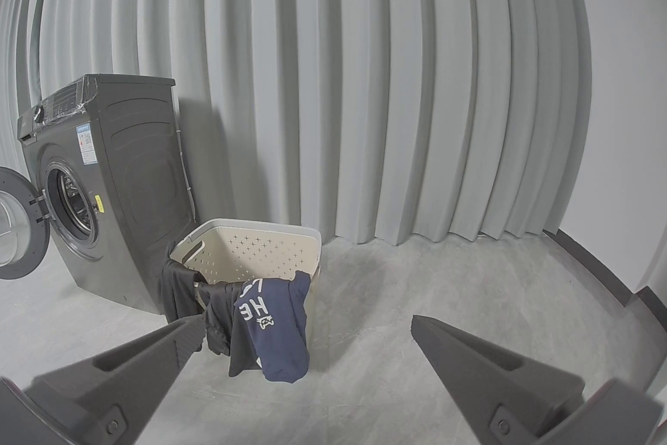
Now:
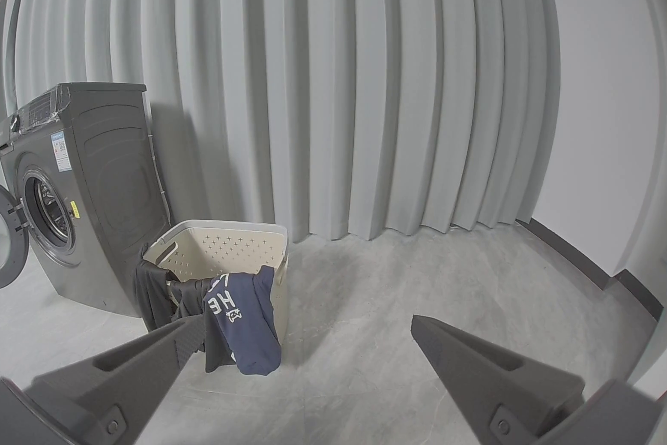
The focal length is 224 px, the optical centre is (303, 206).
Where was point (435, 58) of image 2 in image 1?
[470, 61]
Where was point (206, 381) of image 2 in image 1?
[227, 385]
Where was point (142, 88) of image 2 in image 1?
[171, 82]
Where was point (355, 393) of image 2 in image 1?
[380, 404]
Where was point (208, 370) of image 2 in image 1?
[231, 374]
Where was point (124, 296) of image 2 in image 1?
[145, 291]
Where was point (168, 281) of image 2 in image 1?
[196, 282]
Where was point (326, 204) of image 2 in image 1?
[354, 207]
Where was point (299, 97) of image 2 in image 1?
[331, 96]
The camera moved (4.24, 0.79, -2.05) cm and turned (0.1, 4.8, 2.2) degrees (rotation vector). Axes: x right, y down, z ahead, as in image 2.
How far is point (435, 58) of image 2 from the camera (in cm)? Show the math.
Same point in image 1: (470, 61)
Lens distortion: too large to triangulate
Depth ≈ 77.7 cm
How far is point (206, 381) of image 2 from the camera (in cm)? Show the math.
Same point in image 1: (227, 385)
Lens distortion: too large to triangulate
Depth ≈ 50.9 cm
